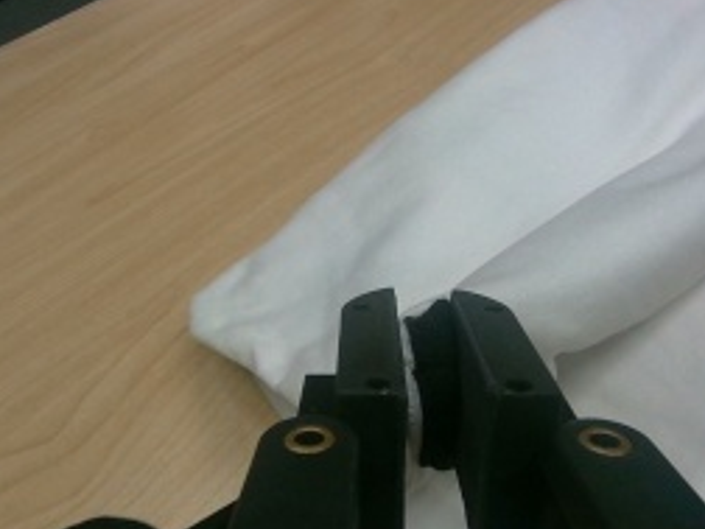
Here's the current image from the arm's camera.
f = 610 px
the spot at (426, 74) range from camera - 317 mm
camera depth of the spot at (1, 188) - 313 mm
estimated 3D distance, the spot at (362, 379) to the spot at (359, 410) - 5 mm
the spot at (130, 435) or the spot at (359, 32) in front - the spot at (130, 435)
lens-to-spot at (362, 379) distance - 79 mm
